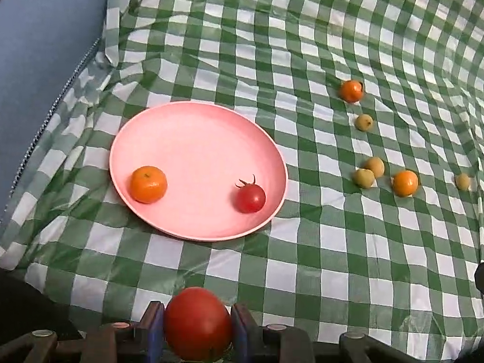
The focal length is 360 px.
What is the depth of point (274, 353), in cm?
9.5
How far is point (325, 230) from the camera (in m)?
0.39
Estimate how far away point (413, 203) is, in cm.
43.2
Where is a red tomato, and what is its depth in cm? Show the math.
Pixel: (198, 324)
Edges: (181, 359), (216, 295)
Size in the image = sqrt((216 - 181)^2 + (359 - 295)^2) = 73 px
True size: about 2.7 cm
Depth = focal length * true size / size in the image = 360 * 2.7 / 73 = 13.3 cm
